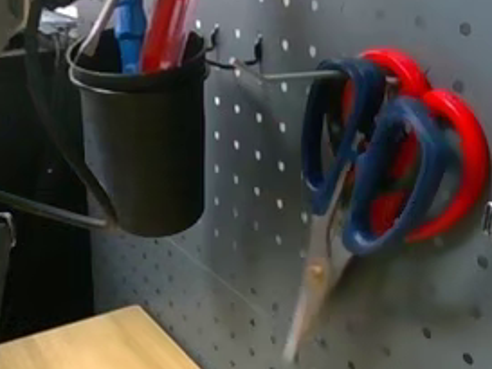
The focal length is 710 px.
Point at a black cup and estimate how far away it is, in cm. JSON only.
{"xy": [143, 121], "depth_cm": 40.0}
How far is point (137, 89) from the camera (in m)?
0.390
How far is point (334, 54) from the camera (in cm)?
36.0
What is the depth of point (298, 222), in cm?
40.9
